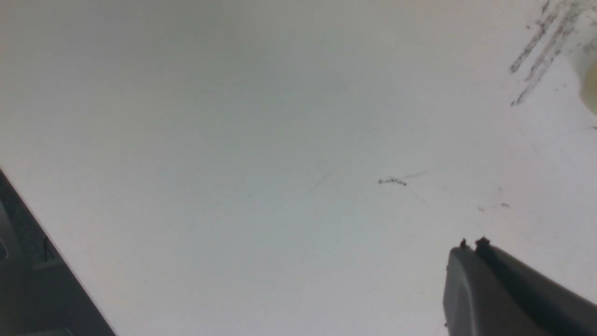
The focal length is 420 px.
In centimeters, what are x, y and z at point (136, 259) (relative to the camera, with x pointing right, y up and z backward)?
(-10.7, -5.2, -26.6)

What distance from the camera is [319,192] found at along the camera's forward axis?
0.860 ft

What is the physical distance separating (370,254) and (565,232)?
0.358 feet

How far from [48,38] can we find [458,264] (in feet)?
1.125

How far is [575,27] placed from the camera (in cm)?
26.6

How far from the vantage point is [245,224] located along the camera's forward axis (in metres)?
0.263

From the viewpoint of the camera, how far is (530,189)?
0.246m

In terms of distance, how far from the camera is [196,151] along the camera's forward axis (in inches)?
11.04

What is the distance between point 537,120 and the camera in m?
0.255

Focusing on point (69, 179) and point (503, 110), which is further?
point (69, 179)

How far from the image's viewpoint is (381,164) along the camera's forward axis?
26.2cm

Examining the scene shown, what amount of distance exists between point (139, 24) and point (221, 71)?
0.077 m

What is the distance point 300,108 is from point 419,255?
118 mm

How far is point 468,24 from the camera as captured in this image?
10.90 inches

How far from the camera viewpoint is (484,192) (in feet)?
0.816

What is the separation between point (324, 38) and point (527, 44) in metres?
0.129

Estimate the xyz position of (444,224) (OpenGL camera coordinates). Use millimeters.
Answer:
(80, -28, -247)

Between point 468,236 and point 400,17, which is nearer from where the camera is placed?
point 468,236

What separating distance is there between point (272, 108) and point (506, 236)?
16.2 cm

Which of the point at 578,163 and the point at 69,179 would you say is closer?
the point at 578,163

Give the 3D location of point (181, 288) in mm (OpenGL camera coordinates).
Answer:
(-77, -68, -258)
